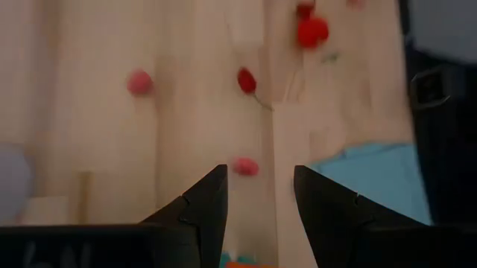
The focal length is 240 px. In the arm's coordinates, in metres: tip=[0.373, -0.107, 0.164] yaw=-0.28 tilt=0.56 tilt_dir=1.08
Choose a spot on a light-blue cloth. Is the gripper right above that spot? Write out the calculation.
Light-blue cloth: at (375, 168)
Spot straight below the gripper: (230, 181)
Error right in the picture ≈ 0.179 m
Error up in the picture ≈ 0.016 m
Picture right, in the arm's axes = (cos(yaw), sin(yaw)) = (cos(-0.28), sin(-0.28)) = (0.961, -0.276)
Picture up, in the arm's axes = (-sin(yaw), cos(yaw)) = (0.276, 0.961)
Move = error right * picture right + error up * picture up = 0.179 * (0.961, -0.276) + 0.016 * (0.276, 0.961) = (0.176, -0.034) m
New position = tip + move = (0.373, -0.107) + (0.176, -0.034) = (0.549, -0.141) m
Length of the move = sqrt(0.176^2 + (-0.034)^2) = 0.179 m
Lined up (within 0.02 m)? 0.179 >= 0.02, so no
